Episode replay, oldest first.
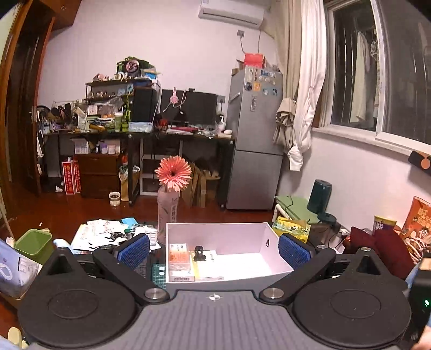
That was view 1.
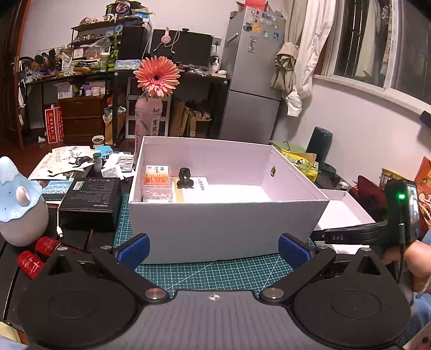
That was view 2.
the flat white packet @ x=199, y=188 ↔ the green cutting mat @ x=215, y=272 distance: 0.18 m
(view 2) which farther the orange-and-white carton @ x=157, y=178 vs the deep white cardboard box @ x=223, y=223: The orange-and-white carton
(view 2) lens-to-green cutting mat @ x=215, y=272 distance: 0.27 m
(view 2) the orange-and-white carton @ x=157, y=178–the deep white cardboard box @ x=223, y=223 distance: 0.17 m
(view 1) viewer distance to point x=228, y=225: 0.54 m
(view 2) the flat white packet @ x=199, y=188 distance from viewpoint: 0.41 m
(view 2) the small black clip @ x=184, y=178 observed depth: 0.39 m
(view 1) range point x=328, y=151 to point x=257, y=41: 1.67 m
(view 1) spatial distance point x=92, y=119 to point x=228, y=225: 1.92 m
